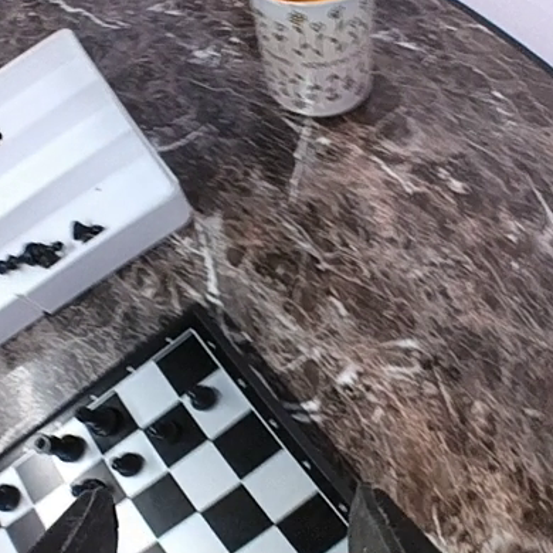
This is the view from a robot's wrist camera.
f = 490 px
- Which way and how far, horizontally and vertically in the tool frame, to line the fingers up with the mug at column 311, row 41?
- Move the gripper 5.3 cm to the right and 9.6 cm up.
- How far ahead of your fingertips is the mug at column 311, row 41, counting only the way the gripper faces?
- Approximately 27.5 cm.
